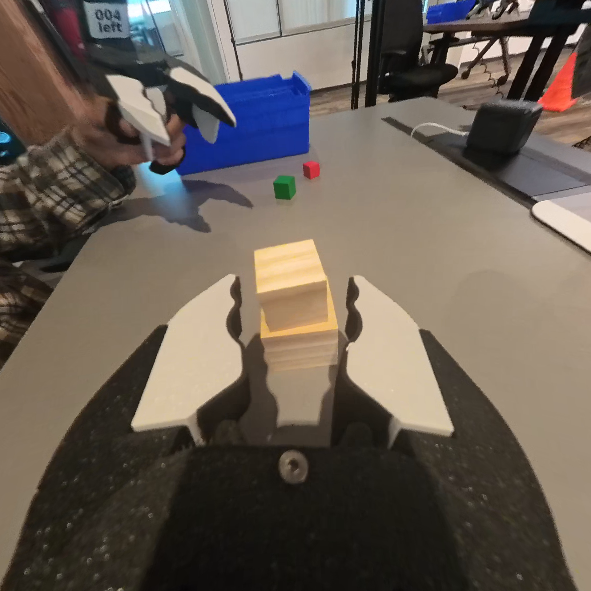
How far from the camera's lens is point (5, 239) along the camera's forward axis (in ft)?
1.118

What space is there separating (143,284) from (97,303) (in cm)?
5.0

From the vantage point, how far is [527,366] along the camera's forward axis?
17.8cm

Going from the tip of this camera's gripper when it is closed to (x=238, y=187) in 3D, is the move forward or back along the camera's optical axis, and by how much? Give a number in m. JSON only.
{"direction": "forward", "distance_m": 0.288}

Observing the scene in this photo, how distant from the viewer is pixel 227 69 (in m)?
3.743

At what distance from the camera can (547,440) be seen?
0.148 metres

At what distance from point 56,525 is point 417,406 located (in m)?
0.078

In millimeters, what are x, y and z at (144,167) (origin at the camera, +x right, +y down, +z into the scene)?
(-335, -283, 550)

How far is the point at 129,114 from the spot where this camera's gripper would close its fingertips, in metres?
0.232

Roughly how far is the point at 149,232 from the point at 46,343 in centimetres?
18.6

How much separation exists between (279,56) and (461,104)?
9.257 feet

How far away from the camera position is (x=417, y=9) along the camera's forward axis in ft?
6.364

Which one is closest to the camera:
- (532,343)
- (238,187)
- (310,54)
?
(532,343)

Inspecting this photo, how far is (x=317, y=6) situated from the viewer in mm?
3627

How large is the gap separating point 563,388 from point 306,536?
0.218 metres

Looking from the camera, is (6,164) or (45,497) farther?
(6,164)

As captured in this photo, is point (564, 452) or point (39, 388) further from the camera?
point (39, 388)

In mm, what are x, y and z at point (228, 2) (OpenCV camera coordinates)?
(-917, -4006, 3395)

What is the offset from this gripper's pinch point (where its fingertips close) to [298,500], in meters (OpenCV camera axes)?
(0.001, 0.046, -0.099)

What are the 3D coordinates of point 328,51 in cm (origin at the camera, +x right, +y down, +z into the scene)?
(52.0, -387.8, 393.7)

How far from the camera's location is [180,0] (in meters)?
3.164

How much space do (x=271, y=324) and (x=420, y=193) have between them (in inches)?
12.44

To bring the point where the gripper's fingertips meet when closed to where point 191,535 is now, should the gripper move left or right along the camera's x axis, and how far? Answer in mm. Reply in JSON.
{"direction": "left", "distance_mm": 17}

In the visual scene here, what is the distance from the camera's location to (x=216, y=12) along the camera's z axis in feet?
10.851

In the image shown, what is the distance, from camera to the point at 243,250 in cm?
30.9

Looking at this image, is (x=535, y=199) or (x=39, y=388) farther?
(x=535, y=199)

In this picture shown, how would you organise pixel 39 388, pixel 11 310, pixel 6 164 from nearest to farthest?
1. pixel 39 388
2. pixel 11 310
3. pixel 6 164
